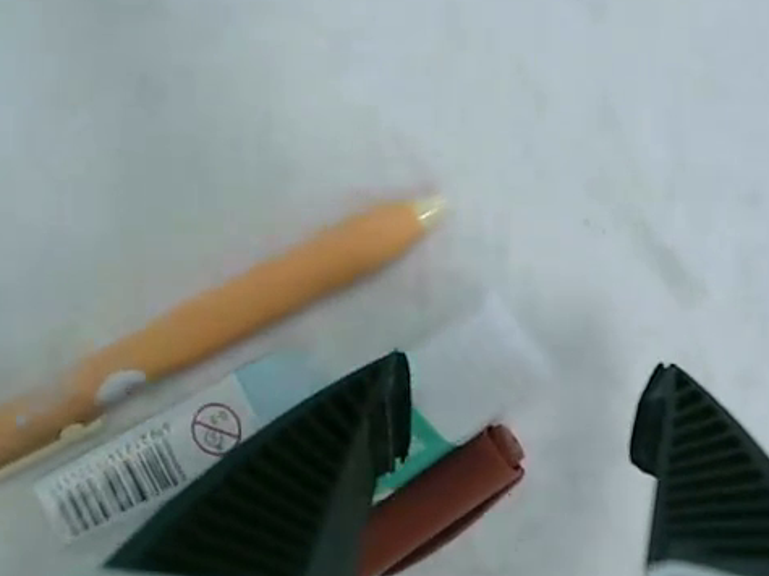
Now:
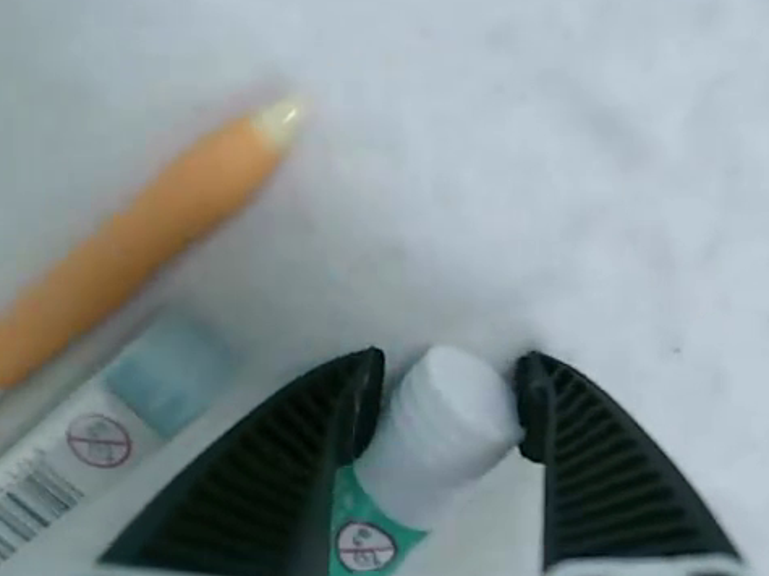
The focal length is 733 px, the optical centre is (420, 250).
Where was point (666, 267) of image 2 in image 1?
hidden
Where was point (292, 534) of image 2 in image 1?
on the gripper
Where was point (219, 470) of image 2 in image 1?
on the gripper
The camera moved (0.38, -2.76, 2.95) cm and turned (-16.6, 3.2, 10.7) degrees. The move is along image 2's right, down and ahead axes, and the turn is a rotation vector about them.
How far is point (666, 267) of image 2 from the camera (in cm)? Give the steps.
Same point in image 1: hidden, so can't triangulate
Estimated depth ≈ 13.1 cm
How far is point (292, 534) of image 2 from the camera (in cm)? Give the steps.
Same point in image 1: it moves with the camera, so can't triangulate
Estimated depth ≈ 8.8 cm
